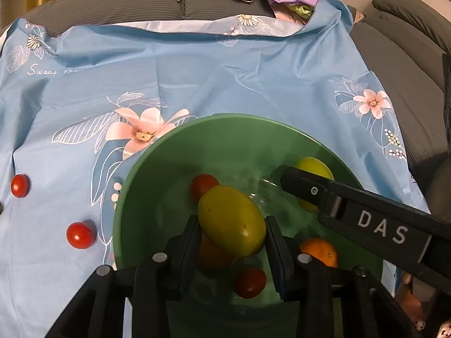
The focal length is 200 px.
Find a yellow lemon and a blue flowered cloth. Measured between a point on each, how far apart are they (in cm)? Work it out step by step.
Yellow lemon: pixel (231, 221), depth: about 9.7 cm
Blue flowered cloth: pixel (75, 105), depth: about 22.5 cm
Difference in the image plane: about 29.0 cm
Depth difference = 22.5 - 9.7 = 12.8 cm
Distance = sqrt(difference in the image plane^2 + depth difference^2) = sqrt(29.0^2 + 12.8^2) = 31.7 cm
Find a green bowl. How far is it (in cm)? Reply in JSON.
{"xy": [229, 334], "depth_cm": 11.7}
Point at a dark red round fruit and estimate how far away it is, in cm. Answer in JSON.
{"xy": [79, 234], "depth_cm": 12.4}
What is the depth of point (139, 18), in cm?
30.9
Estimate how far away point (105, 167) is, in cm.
16.6
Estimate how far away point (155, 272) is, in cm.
6.5
